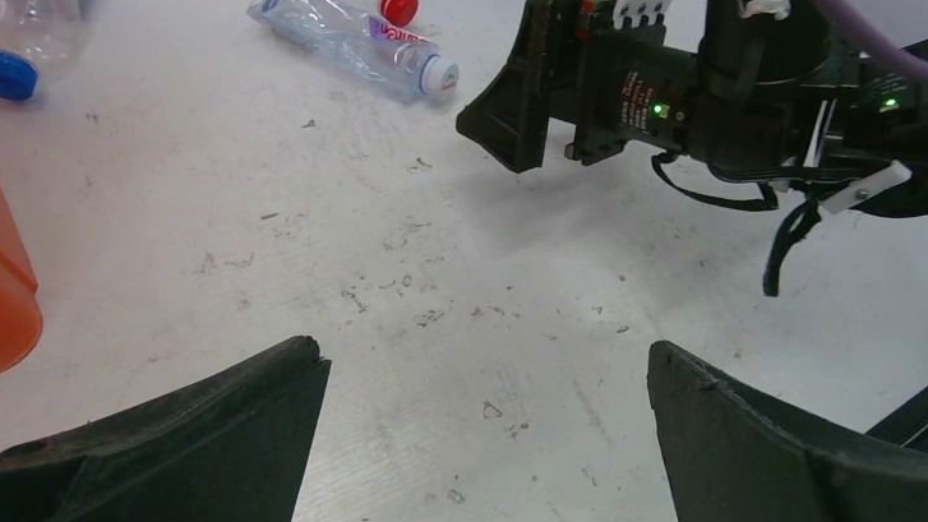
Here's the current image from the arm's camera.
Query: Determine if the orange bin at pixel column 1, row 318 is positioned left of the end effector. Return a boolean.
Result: true
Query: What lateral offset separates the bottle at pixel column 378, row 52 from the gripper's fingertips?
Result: That's 108 mm to the left.
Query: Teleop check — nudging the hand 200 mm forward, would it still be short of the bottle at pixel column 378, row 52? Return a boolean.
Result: true
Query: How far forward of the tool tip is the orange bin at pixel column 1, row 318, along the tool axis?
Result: Approximately 91 mm.
